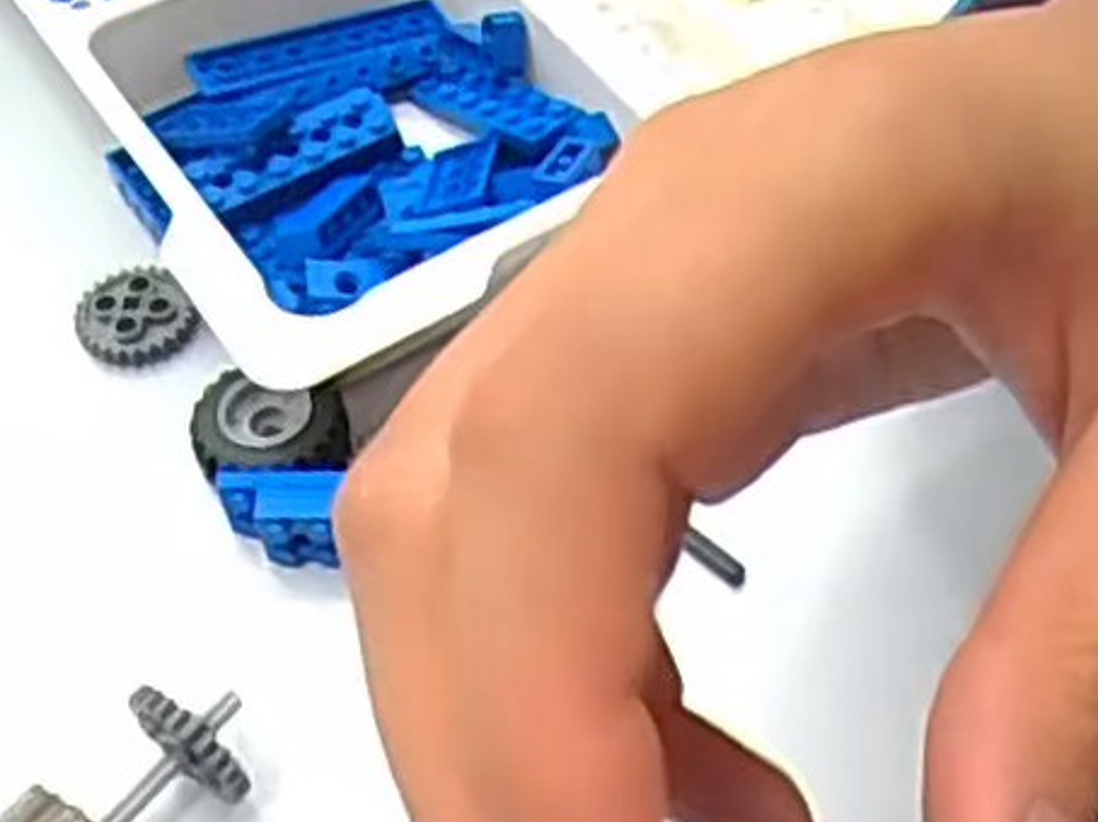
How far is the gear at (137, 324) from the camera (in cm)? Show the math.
Edges: (73, 320), (201, 321)
Physical span ~ 2.7 cm
Span in the image = sqrt((201 - 73)**2 + (321 - 320)**2) = 128 px
Focal length ~ 1610 px
Depth = focal length * physical span / span in the image = 1610 * 2.7 / 128 = 34.0 cm
